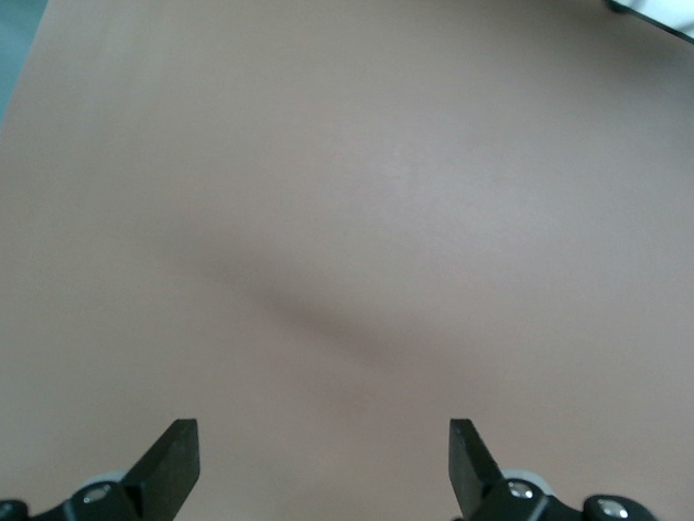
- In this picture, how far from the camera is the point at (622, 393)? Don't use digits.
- forty-nine centimetres
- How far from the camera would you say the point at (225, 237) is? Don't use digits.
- fifty-three centimetres
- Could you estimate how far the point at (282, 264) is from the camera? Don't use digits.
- fifty-two centimetres
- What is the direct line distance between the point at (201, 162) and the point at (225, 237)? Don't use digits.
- ten centimetres
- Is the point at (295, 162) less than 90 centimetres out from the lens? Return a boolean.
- true
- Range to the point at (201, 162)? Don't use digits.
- fifty-three centimetres
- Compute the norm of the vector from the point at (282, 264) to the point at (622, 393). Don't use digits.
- forty-three centimetres
